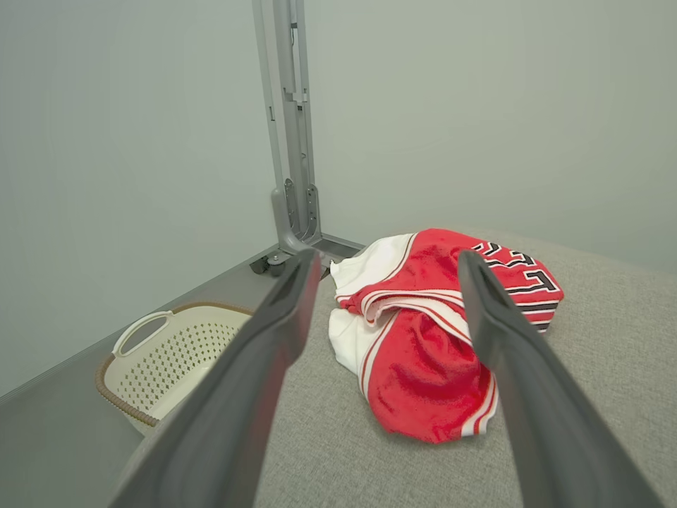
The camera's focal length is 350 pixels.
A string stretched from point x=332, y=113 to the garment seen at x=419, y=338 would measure 806 millimeters.
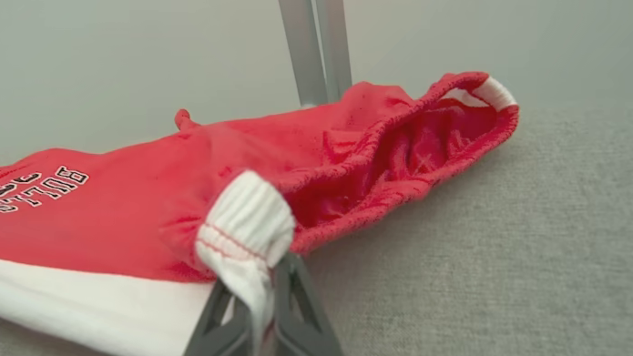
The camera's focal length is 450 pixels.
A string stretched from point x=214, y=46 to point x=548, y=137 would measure 469 millimeters.
